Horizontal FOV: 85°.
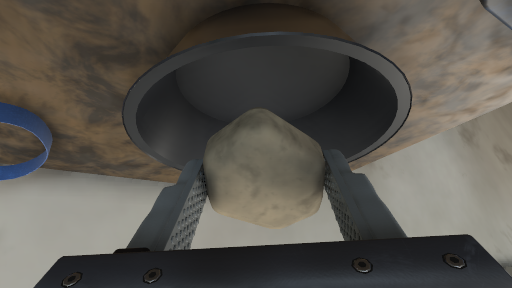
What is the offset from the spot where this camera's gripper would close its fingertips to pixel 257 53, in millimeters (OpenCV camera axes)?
(-3, -91, 72)

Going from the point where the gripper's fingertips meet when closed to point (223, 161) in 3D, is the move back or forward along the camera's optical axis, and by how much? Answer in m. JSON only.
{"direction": "back", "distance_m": 0.029}

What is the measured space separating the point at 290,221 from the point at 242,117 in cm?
6.6

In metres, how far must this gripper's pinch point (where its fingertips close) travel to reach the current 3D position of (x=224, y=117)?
0.173

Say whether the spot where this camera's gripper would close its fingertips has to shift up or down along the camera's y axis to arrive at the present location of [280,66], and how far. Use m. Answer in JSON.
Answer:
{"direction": "up", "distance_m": 0.084}

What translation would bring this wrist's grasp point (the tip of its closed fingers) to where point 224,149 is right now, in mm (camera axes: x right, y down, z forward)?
(-20, -12, -30)

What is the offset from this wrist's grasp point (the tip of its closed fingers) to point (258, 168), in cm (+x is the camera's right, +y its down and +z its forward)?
(-0.3, -0.3, -2.9)

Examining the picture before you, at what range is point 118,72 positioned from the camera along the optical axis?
0.255 metres

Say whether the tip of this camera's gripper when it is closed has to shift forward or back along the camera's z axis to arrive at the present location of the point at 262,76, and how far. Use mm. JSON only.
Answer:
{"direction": "forward", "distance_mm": 99}

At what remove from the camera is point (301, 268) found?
67mm

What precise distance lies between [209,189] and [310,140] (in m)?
0.059

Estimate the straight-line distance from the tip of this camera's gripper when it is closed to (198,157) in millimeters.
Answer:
165

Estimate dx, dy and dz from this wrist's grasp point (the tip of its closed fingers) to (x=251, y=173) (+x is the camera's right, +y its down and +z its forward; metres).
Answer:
(-0.007, -0.001, -0.027)

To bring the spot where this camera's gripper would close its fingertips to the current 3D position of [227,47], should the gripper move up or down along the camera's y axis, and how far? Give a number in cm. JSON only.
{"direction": "up", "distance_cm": 6.7}

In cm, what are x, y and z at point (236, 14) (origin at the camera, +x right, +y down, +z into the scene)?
(-1.3, -8.6, 18.5)

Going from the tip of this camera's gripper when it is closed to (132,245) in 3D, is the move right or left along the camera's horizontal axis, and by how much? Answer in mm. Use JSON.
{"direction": "left", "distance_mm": 48}

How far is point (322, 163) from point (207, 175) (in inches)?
2.29

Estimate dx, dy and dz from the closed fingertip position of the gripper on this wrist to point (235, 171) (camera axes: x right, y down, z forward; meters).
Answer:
(-0.014, -0.002, -0.028)

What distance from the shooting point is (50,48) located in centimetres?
22.6

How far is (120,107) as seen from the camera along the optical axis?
30.4 cm
